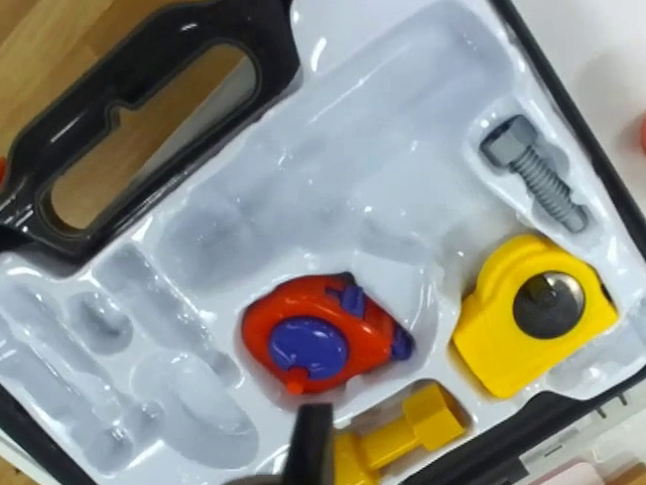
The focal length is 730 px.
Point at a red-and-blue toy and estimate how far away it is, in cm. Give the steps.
Pixel: (350, 352)
Edges: (254, 359), (379, 306)
Size in pixels = sqrt((379 - 254)^2 + (359 - 306)^2) = 136 px
Real size: about 5.9 cm
Depth = focal length * real size / size in pixels = 730 * 5.9 / 136 = 31.7 cm
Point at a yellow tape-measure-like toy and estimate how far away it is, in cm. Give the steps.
Pixel: (508, 349)
Edges: (456, 356), (587, 264)
Size in pixels = sqrt((587 - 456)^2 + (356 - 264)^2) = 160 px
Real size: about 6.4 cm
Depth = focal length * real size / size in pixels = 730 * 6.4 / 160 = 29.2 cm
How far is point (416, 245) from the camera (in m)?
0.31
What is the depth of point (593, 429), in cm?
32.7
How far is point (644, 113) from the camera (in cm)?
31.8
